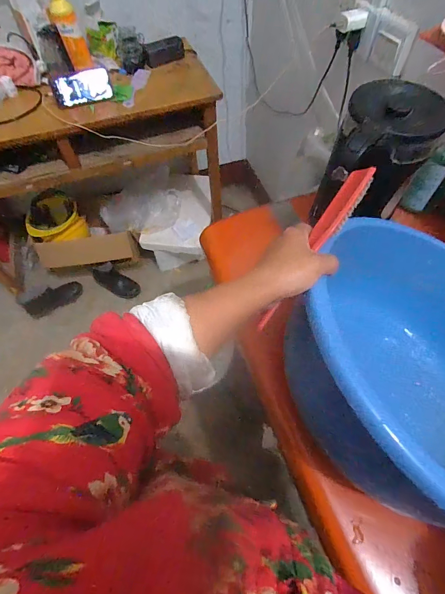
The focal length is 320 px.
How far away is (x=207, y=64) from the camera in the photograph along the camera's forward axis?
1030 mm

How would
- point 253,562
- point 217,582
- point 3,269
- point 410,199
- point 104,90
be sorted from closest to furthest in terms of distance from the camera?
1. point 217,582
2. point 253,562
3. point 410,199
4. point 104,90
5. point 3,269

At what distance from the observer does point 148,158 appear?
118.0 cm

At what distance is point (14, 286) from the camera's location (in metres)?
1.236

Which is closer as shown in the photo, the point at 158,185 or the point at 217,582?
the point at 217,582

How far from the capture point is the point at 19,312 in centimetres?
125.7

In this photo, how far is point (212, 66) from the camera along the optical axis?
104.3cm

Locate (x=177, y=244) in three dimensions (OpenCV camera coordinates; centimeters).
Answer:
(-18.8, -21.8, 131.9)

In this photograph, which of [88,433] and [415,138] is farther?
[415,138]

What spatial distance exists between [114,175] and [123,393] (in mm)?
1114

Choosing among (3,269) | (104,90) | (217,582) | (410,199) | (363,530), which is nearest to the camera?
(217,582)

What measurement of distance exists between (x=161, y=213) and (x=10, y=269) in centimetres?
61.4

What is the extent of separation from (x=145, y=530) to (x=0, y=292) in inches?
52.93

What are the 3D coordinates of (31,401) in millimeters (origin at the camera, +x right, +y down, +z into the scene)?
(-113, 61, 187)

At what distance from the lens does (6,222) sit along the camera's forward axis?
1.140m

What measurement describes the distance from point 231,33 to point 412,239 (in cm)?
93.7

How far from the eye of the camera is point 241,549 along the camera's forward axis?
0.181m

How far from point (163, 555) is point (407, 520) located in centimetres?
36.4

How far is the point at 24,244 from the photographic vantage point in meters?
1.214

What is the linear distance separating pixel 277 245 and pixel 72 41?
2.542 ft

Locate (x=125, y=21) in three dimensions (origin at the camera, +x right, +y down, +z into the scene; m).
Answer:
(-0.266, -0.754, 0.867)

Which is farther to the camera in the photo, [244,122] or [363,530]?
[244,122]

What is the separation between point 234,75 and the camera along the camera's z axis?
1.118 m
